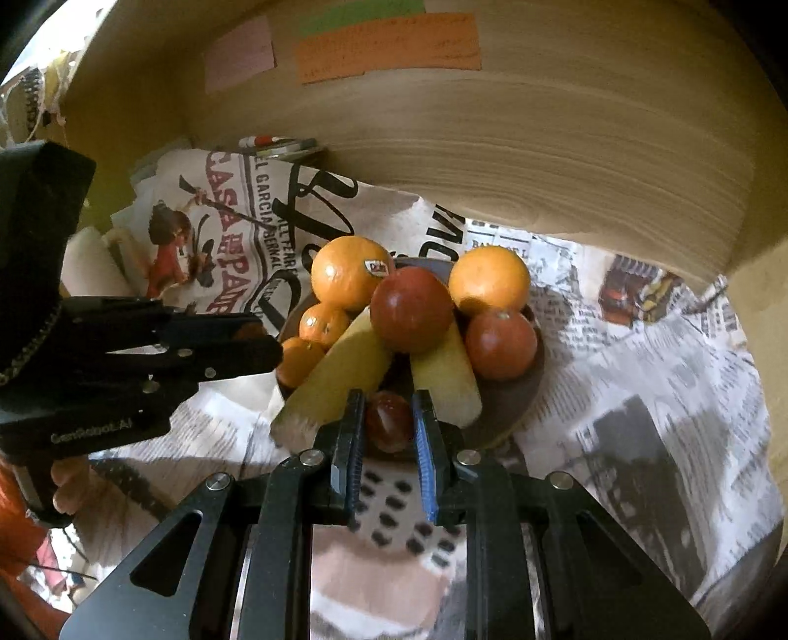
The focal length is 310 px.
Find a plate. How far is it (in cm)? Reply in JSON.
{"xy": [502, 399], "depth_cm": 17.6}
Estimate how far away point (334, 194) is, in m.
0.265
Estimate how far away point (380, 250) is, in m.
0.229
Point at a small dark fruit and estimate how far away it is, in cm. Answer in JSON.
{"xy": [388, 427], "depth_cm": 11.0}
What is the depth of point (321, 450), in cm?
8.2
